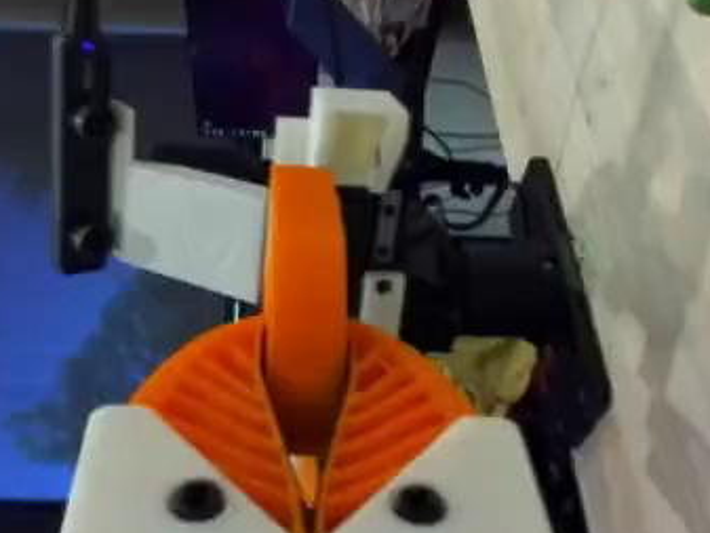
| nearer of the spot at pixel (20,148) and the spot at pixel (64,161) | the spot at pixel (64,161) |
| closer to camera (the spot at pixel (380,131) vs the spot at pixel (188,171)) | the spot at pixel (380,131) |
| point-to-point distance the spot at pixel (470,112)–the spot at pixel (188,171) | 98.2 inches |
